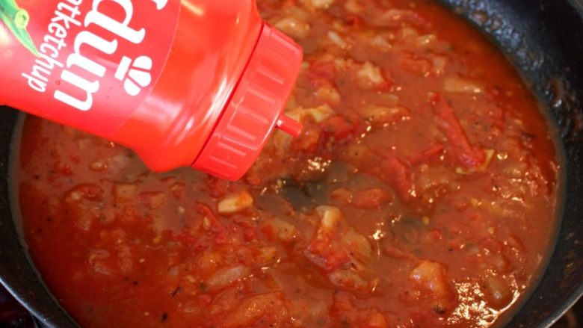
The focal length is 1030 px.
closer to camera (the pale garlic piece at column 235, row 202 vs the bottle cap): The bottle cap.
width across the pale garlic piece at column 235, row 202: 0.8 centimeters.
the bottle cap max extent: 5.4 centimeters.
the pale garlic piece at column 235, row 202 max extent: 1.5 centimeters.
